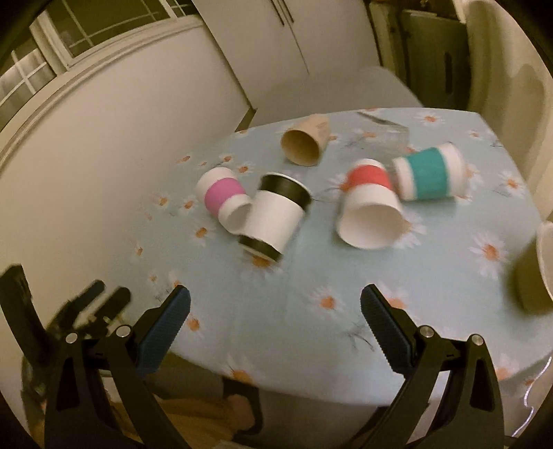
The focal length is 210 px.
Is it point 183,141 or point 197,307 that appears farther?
point 183,141

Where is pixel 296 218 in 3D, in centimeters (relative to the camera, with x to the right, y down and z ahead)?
(2.6, -1.2, 24.7)

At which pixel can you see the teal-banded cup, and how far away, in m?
(429,172), 0.187 m

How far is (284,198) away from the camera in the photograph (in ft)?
0.78

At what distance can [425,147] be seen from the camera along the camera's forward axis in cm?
26.8

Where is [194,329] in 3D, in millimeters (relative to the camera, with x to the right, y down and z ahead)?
(-110, 138, 254)

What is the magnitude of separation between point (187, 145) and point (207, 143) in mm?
505

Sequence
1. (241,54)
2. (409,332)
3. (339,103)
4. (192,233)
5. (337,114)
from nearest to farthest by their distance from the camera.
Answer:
(409,332) < (192,233) < (337,114) < (339,103) < (241,54)

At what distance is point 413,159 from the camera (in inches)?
7.89

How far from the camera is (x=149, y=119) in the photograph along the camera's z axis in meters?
0.72

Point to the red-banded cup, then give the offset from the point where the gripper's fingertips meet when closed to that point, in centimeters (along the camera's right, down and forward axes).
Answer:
[370,206], offset (8.8, -5.7, 5.1)

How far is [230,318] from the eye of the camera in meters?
0.25

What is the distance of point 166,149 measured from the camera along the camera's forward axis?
2.723 ft

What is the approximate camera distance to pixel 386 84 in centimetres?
48.1

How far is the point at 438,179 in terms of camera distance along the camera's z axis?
18.3 cm

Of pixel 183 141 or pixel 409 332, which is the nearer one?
pixel 409 332

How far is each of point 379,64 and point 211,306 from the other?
1.56 m

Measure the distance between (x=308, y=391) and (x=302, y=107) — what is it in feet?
2.08

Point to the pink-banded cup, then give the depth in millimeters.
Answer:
[222, 195], 287 millimeters

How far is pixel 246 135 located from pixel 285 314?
0.42 meters

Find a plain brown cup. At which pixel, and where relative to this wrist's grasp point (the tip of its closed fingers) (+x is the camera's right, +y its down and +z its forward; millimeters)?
[305, 140], offset (53, -187, 207)

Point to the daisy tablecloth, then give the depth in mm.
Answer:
(310, 276), 239 mm

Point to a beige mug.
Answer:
[536, 273]
